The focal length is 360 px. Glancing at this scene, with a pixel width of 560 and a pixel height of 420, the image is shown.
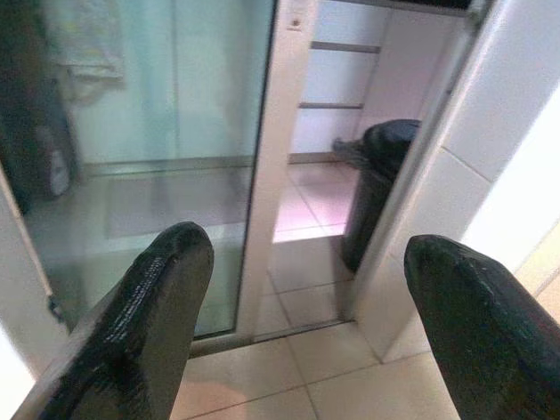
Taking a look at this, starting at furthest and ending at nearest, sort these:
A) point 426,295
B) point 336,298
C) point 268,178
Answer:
point 336,298 → point 268,178 → point 426,295

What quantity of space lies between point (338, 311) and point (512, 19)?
30.16 inches

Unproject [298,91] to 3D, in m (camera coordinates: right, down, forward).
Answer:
(0.028, -0.175, 0.537)

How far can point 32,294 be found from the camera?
1.637 feet

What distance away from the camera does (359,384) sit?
0.861m

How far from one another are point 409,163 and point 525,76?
0.252 meters

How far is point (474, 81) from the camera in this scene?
593 mm

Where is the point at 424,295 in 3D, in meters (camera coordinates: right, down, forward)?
(0.037, 0.022, 0.093)

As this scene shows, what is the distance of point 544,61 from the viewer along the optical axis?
49.3 cm

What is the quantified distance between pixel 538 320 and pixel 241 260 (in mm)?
719

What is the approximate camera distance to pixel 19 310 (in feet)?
1.485

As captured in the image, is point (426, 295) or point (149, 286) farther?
point (426, 295)

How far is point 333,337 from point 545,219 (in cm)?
54.9

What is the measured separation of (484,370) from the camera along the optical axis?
6.7cm

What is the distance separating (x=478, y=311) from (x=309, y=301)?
3.241ft

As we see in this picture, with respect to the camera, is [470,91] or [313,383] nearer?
[470,91]

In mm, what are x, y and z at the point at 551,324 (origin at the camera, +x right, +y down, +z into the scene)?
(47, 20, 62)

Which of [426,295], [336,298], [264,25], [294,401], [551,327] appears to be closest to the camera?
[551,327]

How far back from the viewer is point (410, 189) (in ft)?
2.418

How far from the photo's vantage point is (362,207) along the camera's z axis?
40.13 inches

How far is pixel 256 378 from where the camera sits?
842 millimetres

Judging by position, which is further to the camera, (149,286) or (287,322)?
(287,322)

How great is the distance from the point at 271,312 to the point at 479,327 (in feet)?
3.104
